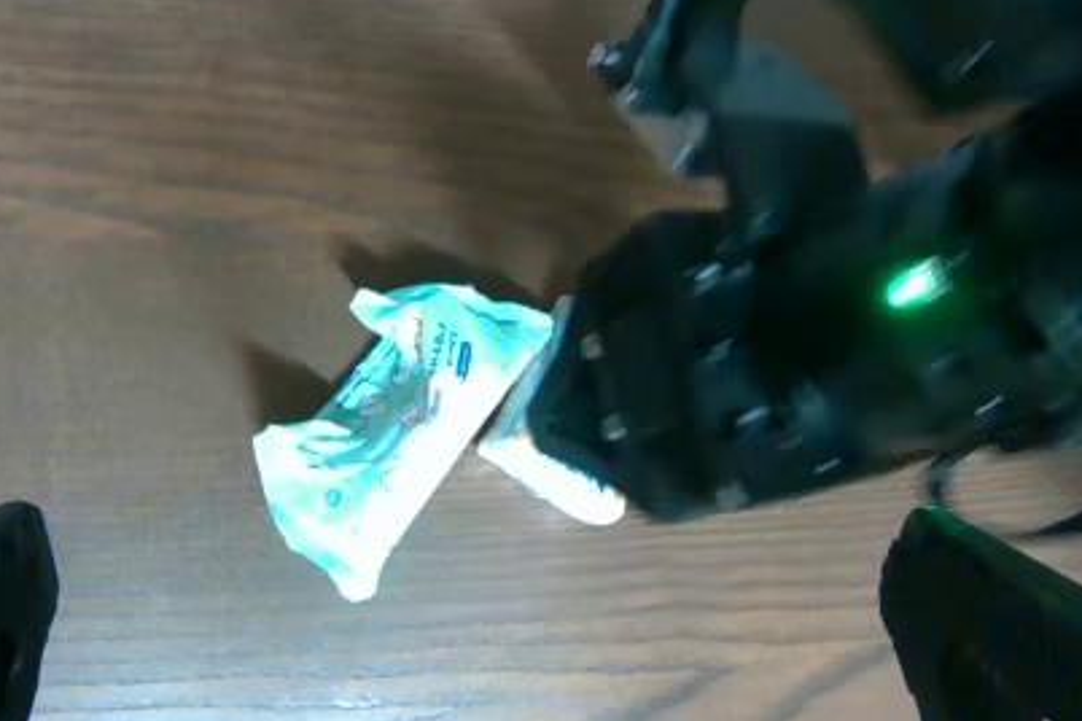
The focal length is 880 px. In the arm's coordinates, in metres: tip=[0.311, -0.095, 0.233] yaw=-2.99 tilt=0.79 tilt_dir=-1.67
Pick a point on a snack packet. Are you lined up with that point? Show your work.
Snack packet: pixel (353, 464)
Where the gripper would land if it went straight down: (314, 528)
Offset right in the image ≈ 0.012 m
Offset up in the image ≈ 0.020 m
Image right, in the arm's axes = (cos(yaw), sin(yaw)) = (cos(-2.99), sin(-2.99)) = (-0.989, -0.151)
Image up, in the arm's axes = (-sin(yaw), cos(yaw)) = (0.151, -0.989)
Move = offset right · image right + offset up · image up = 0.012 · (-0.989, -0.151) + 0.020 · (0.151, -0.989) = (-0.009, -0.022) m
New position = tip + move = (0.311, -0.095) + (-0.009, -0.022) = (0.302, -0.117) m
Distance to move = √((-0.009)² + (-0.022)²) = 0.024 m
Lined up (within 0.02 m)? 0.024 ≥ 0.02, so no
